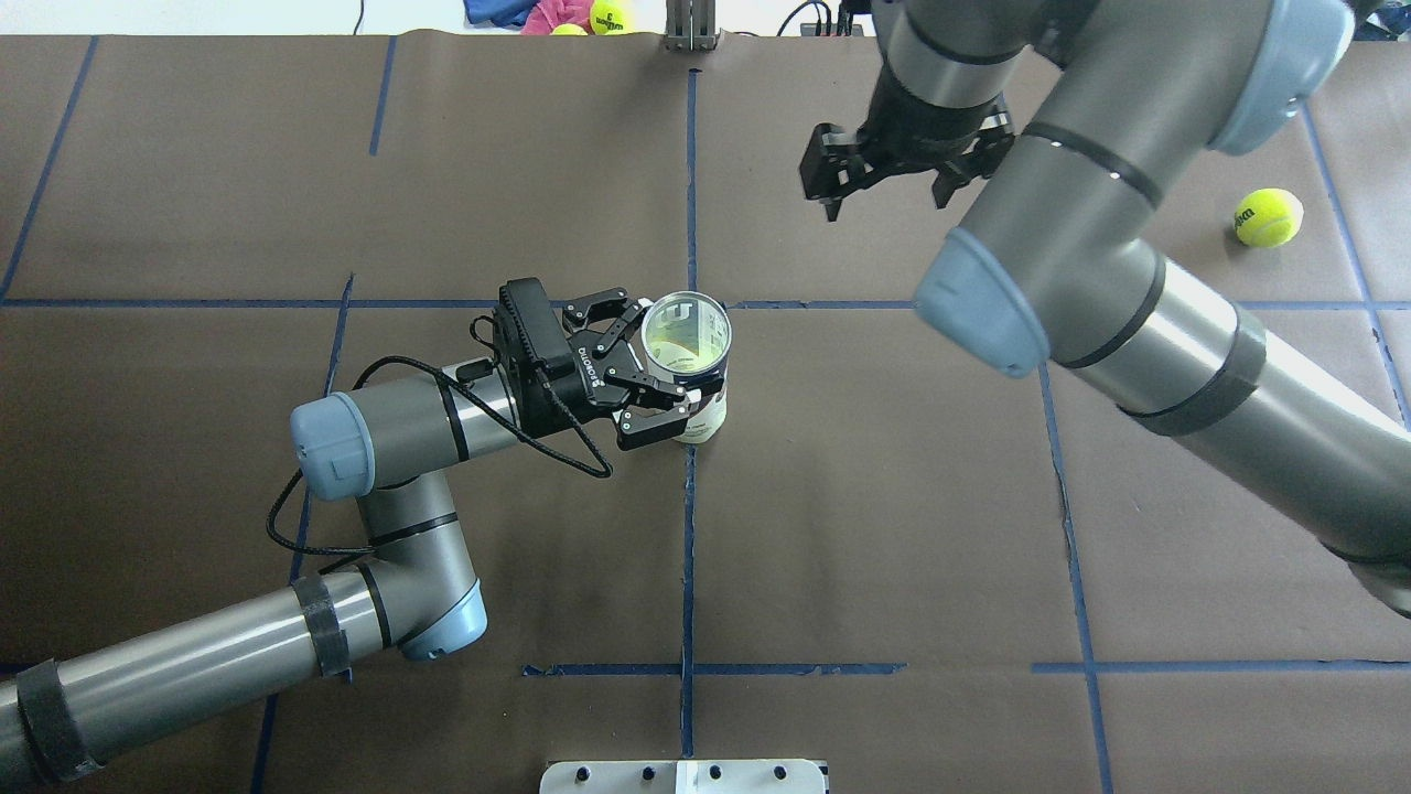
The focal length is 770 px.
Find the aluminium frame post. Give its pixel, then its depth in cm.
(690, 24), 99.0 cm
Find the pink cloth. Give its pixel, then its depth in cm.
(546, 15), 115.7 cm
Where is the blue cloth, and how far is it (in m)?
(509, 13), 1.171 m
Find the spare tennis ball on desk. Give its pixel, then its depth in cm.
(606, 17), 112.2 cm
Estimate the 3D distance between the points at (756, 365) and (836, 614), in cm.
28.2
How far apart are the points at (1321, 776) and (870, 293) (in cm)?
64.2
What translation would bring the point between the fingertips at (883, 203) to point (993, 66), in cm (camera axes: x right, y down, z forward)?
1.4, -2.3, -21.0
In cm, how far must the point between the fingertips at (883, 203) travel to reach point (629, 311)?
23.3
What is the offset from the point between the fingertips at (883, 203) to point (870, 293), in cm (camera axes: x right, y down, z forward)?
4.4, 4.0, 26.3
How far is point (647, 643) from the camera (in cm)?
76.4
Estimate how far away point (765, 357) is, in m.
0.88
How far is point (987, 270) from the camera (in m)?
0.37
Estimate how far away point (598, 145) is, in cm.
97.8
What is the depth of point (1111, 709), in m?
0.74
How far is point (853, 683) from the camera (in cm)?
75.4
